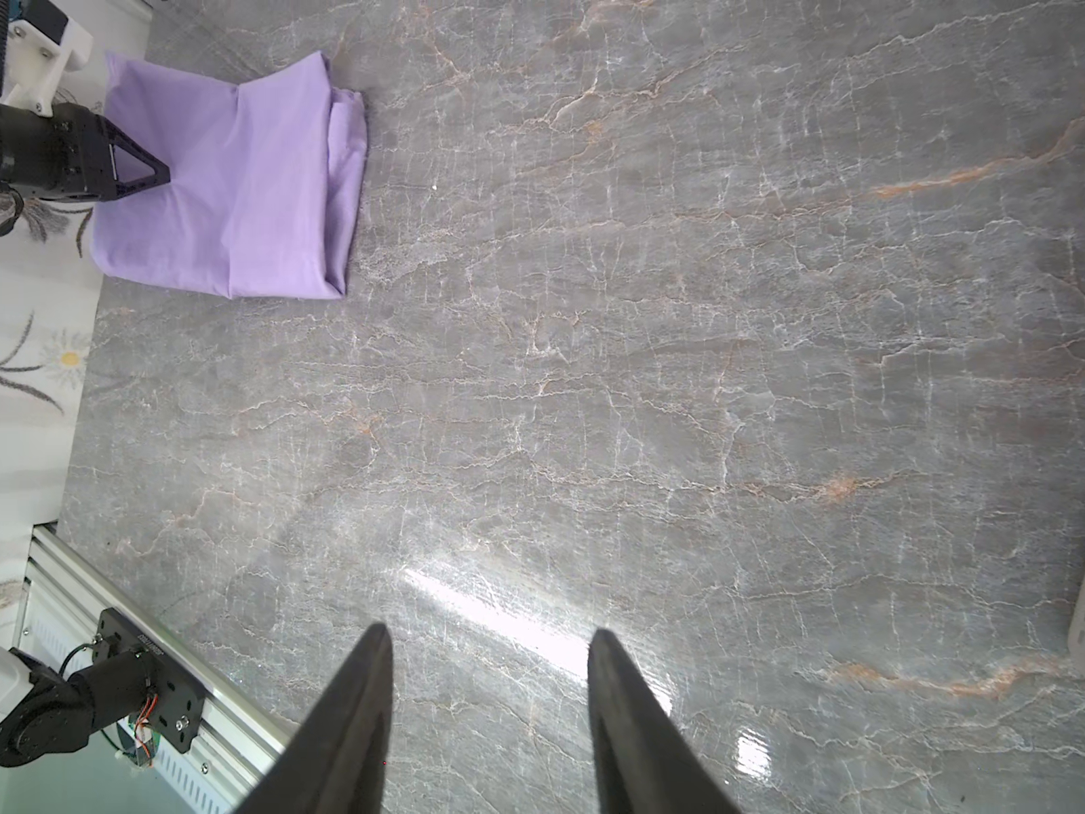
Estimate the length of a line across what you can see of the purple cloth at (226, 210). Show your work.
True span ~ 21.8 cm
Edge pixels: (219, 294), (238, 86)
Span in pixels = sqrt((238 - 219)**2 + (294 - 86)**2) = 209 px
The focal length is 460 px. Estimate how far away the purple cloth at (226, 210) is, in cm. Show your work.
Depth = focal length * true span / span in pixels = 460 * 21.8 / 209 = 48.0 cm
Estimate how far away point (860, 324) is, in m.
0.27
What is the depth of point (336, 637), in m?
0.43
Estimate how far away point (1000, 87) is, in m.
0.25
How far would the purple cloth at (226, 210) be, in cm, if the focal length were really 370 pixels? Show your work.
Depth = focal length * true span / span in pixels = 370 * 21.8 / 209 = 38.6 cm
